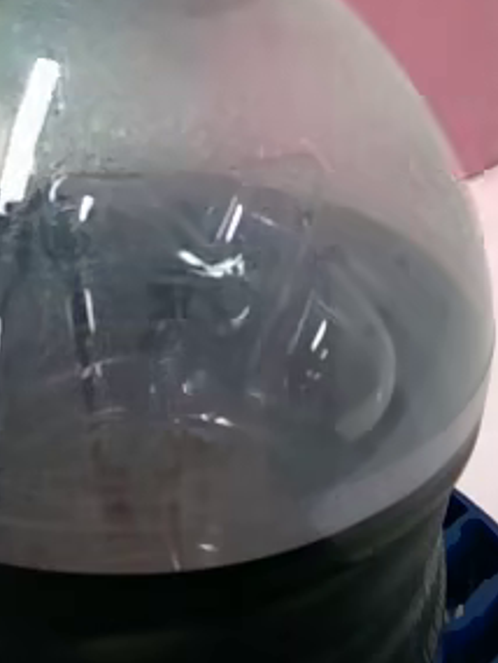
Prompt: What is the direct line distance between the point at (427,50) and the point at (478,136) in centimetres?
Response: Around 5.5 cm.

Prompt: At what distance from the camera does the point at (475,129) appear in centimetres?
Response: I'd estimate 42.2 cm.

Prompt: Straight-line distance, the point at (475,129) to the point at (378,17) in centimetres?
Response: About 7.6 cm apart.

